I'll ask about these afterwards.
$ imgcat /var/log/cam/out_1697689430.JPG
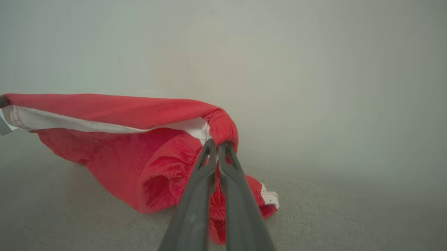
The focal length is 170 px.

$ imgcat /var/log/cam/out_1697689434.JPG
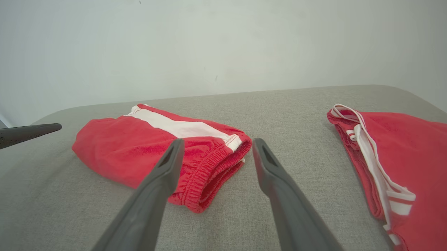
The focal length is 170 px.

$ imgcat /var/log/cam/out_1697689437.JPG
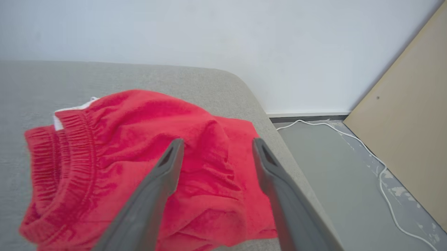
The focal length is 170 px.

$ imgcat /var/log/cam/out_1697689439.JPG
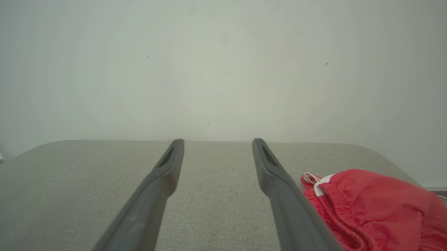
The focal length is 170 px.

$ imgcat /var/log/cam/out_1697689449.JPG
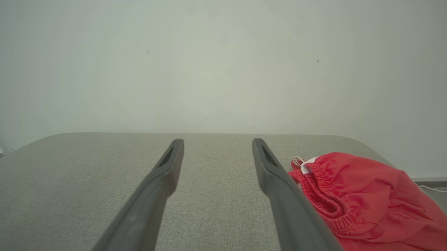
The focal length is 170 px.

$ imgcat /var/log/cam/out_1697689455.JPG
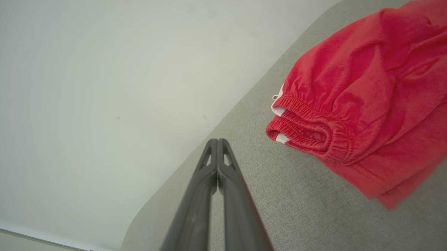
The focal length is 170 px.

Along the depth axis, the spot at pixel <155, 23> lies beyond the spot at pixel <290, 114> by 28.9 centimeters.
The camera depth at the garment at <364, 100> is 13.8 centimeters.
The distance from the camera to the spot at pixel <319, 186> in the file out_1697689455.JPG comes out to 18.7 centimeters.
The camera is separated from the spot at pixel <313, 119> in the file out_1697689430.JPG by 28.5 centimeters.
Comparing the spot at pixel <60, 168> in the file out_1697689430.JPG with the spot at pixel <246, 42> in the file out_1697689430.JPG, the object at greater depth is the spot at pixel <60, 168> in the file out_1697689430.JPG.
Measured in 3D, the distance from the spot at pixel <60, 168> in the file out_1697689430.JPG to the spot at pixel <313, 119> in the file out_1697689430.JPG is 48.3 centimeters.
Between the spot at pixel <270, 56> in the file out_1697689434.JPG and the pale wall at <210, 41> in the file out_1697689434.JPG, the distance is 18.3 centimeters.
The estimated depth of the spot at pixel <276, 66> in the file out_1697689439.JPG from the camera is 53.7 centimeters.
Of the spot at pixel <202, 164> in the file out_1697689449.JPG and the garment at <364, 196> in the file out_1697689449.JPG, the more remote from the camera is the spot at pixel <202, 164> in the file out_1697689449.JPG.
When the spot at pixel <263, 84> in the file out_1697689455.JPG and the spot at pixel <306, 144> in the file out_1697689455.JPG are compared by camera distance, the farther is the spot at pixel <263, 84> in the file out_1697689455.JPG.
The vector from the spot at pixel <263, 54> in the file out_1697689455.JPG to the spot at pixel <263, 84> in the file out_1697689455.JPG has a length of 19.4 centimeters.
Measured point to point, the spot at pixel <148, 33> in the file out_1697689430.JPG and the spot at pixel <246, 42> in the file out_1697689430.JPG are 20.5 centimeters apart.
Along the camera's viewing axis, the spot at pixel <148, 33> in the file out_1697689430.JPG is 35.5 centimeters out.
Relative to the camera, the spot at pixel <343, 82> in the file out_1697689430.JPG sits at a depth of 24.7 centimeters.
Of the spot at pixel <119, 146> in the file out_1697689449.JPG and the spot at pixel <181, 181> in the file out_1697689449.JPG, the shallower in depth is the spot at pixel <181, 181> in the file out_1697689449.JPG.
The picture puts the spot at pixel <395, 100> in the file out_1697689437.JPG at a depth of 59.6 centimeters.
